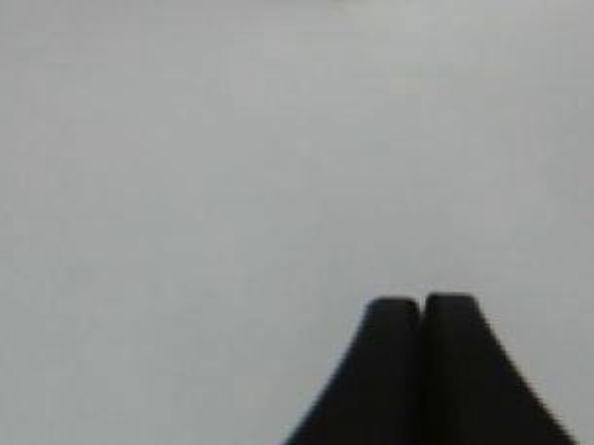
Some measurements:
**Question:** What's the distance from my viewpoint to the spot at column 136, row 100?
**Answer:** 51.4 cm

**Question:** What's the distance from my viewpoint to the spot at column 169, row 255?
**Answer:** 44.9 cm

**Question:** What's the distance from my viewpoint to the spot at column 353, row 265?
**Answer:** 42.9 cm

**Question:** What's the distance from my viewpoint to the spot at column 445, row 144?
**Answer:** 46.2 cm

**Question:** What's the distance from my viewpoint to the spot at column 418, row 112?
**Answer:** 47.7 cm

